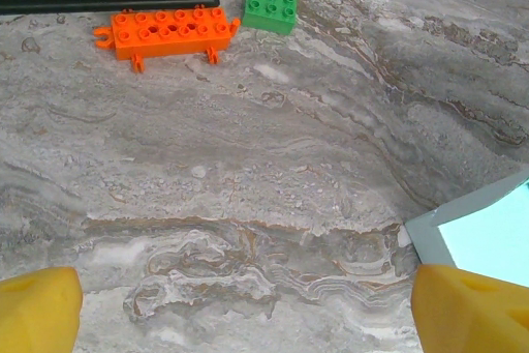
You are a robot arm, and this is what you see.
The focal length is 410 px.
Input: Which side of the green brick at column 270, row 7, right or left as the camera sees it, would you poke so that it slides closer to the orange brick at column 168, row 33?
Output: Right.
Input: If the camera image were flipped horizontally, on which side of the green brick at column 270, row 7 would the orange brick at column 168, row 33 appear, right or left?
Output: Right.
